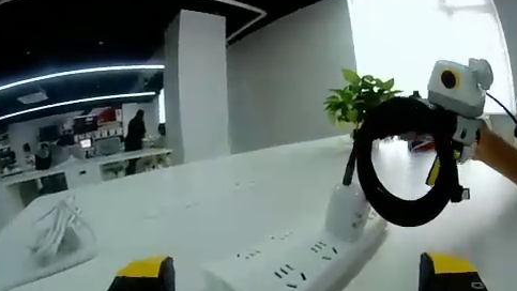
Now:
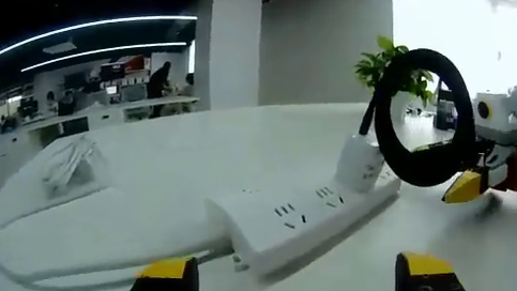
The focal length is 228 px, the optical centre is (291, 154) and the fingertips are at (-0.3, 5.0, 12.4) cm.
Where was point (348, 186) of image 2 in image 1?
[339, 236]
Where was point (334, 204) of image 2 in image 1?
[329, 257]
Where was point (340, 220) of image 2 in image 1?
[337, 270]
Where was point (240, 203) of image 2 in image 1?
[239, 272]
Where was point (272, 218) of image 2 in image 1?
[273, 281]
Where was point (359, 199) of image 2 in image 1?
[351, 247]
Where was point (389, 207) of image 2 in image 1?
[380, 245]
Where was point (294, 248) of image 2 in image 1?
out of view
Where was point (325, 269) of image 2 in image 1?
out of view
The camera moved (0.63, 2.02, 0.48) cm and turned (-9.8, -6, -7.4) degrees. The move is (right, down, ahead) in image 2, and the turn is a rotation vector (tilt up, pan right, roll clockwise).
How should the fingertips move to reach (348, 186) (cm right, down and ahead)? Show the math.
Same point in image 1: (339, 236)
Lens distortion: too large to triangulate
Depth ≈ 21.6 cm
Right of the camera = (x - centre x) × depth / focal length = (348 - 291) × 21.6 / 228 = 5.4 cm
Down from the camera = (y - centre y) × depth / focal length = (186 - 154) × 21.6 / 228 = 3.0 cm
Offset = (right, down, depth) - fingertips = (5.4, 3.0, 21.6) - (-0.3, 5.0, 12.4) = (5.7, -2.0, 9.2) cm
Would the fingertips close on that exact spot? no
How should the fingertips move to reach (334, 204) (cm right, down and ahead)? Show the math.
Same point in image 1: (329, 257)
Lens distortion: too large to triangulate
Depth ≈ 19.0 cm
Right of the camera ≈ 3.7 cm
Down from the camera ≈ 4.3 cm
Offset = (right, down, depth) - fingertips = (3.7, 4.3, 19.0) - (-0.3, 5.0, 12.4) = (4.0, -0.7, 6.6) cm
Would the fingertips close on that exact spot? no
